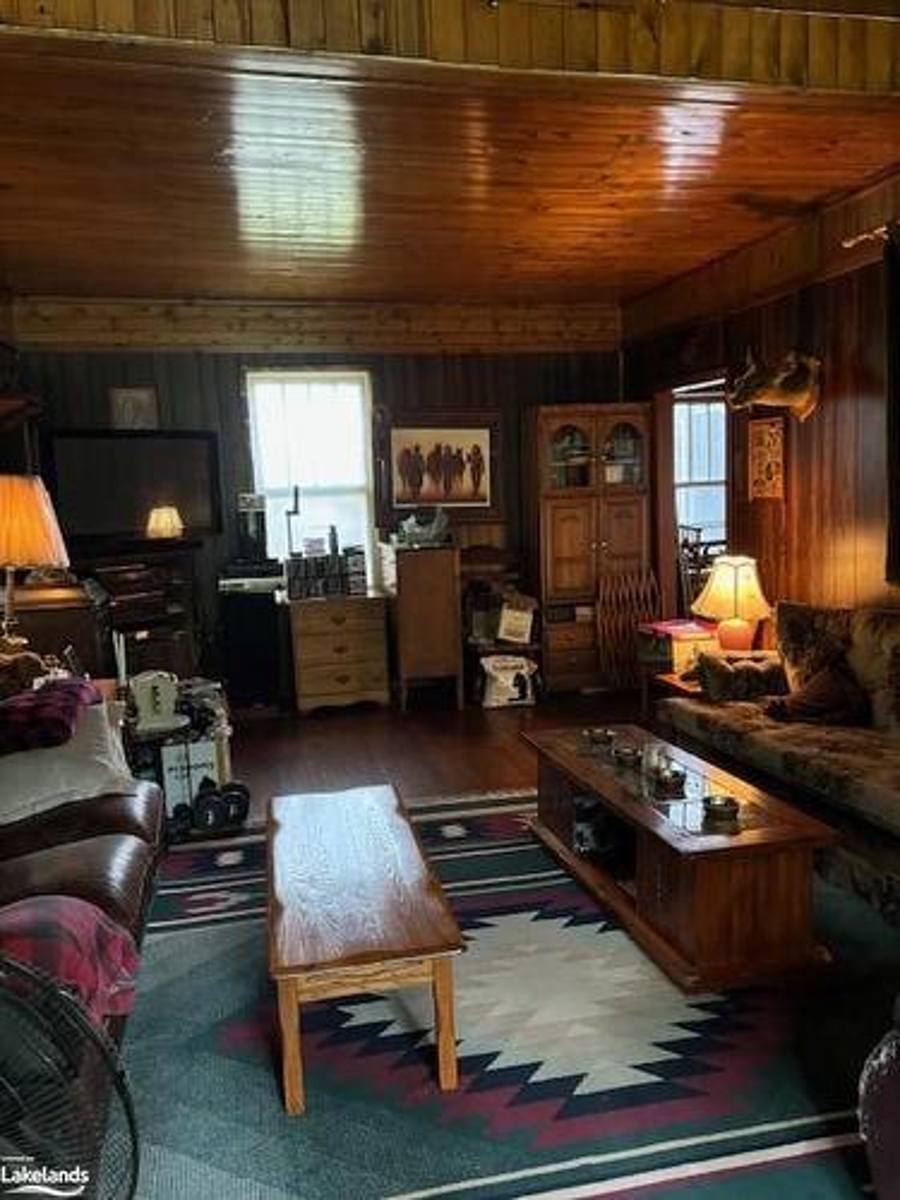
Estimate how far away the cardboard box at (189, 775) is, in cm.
380.9
